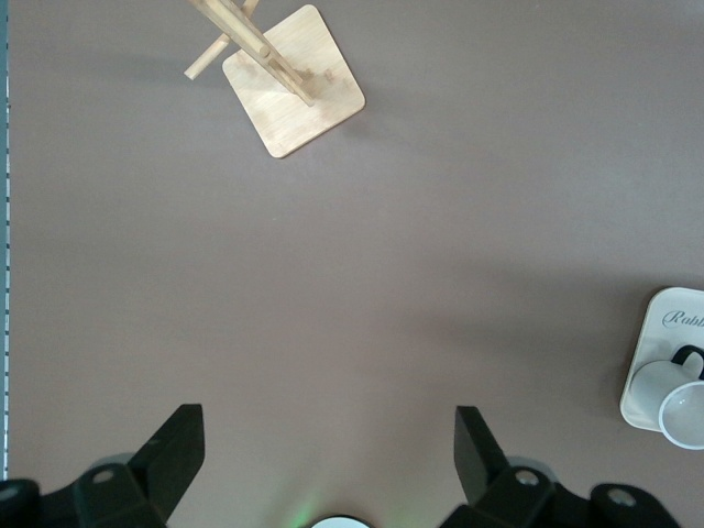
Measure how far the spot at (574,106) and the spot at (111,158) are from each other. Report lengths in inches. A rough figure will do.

28 in

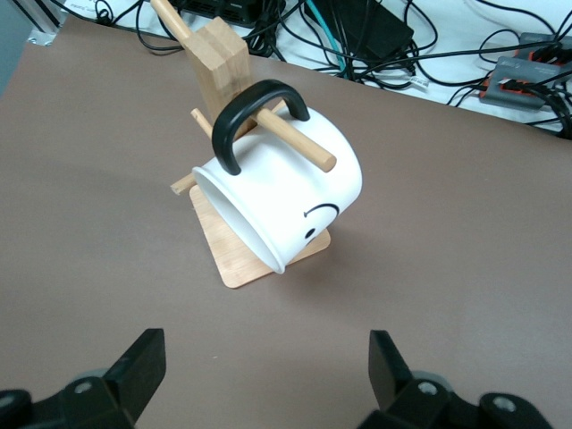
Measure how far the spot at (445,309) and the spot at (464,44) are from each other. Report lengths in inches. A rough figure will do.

18 in

